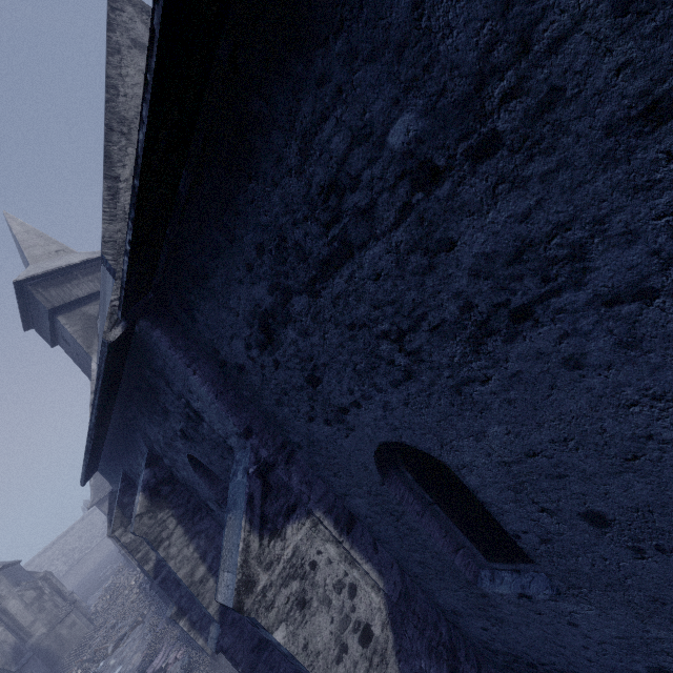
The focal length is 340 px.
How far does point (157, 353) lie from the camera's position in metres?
4.44

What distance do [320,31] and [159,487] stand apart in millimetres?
8116

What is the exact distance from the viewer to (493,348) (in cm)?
228

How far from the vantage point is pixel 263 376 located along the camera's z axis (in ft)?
13.1

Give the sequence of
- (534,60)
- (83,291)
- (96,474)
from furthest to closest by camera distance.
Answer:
(96,474), (83,291), (534,60)

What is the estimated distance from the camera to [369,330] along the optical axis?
2.77 metres

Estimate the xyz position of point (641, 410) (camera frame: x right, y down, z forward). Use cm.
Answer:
(180, 44, 198)

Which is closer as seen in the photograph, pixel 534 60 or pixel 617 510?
pixel 534 60

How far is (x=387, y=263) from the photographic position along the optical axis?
2.37 m

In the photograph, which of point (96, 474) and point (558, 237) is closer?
point (558, 237)

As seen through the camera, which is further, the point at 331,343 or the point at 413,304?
the point at 331,343

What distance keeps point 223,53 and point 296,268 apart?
58.9 inches

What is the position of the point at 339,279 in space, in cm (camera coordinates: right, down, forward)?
(2, -45, 267)

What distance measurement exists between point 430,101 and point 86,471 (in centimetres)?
1361

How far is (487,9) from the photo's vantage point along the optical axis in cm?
148

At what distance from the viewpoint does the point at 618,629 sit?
301 cm

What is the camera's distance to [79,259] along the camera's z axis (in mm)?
16000

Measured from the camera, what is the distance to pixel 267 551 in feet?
12.8

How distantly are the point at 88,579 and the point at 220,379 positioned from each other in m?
71.7

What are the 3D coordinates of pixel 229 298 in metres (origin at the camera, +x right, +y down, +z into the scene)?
(-1.13, -0.41, 3.56)

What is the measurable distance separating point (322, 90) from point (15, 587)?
35.1 meters

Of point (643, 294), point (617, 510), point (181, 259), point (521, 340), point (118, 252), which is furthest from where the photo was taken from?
point (118, 252)

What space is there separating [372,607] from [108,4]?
11284mm
